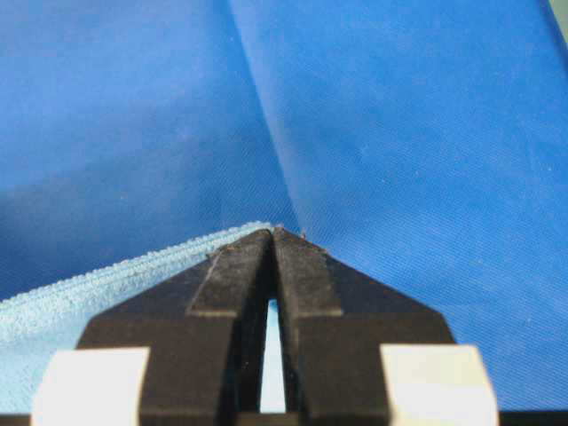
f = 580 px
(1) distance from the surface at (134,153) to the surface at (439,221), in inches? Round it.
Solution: 6 in.
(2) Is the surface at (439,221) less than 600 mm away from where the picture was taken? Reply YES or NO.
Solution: YES.
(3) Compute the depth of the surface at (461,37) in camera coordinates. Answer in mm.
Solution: 289 mm.
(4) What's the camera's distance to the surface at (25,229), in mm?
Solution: 239 mm.
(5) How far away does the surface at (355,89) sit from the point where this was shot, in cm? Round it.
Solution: 27 cm.
